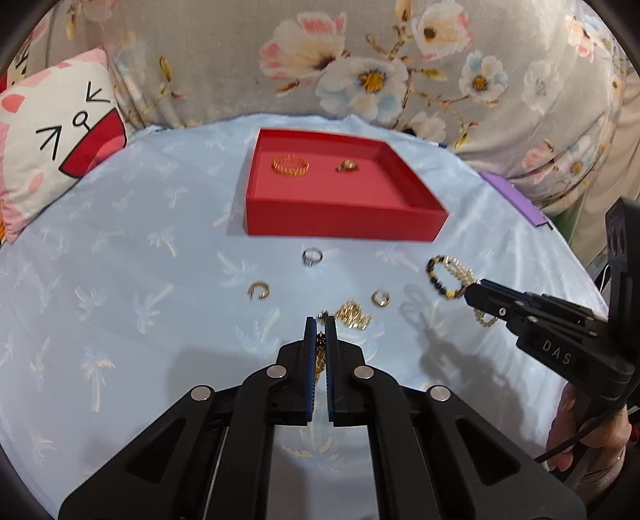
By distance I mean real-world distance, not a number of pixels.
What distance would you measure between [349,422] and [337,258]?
202mm

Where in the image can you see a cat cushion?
(52, 152)

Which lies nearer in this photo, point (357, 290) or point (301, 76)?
point (357, 290)

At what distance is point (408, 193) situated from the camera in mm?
368

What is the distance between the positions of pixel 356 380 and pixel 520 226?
598 millimetres

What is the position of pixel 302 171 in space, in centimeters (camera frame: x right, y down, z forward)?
(-2.9, -14.2, 37.7)

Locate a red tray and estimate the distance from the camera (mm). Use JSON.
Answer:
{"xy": [340, 223], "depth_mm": 265}

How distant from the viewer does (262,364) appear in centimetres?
16.7

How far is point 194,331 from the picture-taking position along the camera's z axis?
0.173 meters

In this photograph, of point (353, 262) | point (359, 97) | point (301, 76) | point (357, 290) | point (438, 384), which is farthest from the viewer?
point (359, 97)

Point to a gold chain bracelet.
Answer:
(290, 165)

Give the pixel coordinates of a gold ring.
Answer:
[347, 166]

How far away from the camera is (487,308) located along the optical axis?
0.147 meters

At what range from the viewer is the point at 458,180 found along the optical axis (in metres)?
0.500

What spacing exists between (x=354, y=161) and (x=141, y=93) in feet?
1.750

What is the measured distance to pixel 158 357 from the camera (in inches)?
5.87

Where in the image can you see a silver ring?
(312,256)

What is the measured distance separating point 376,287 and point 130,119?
0.677 meters

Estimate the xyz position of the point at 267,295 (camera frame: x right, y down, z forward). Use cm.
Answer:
(-4.7, 3.1, 21.0)

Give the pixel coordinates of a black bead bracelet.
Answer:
(438, 277)

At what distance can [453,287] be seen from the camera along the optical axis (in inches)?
10.11

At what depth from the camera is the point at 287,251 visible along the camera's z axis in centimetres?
25.4
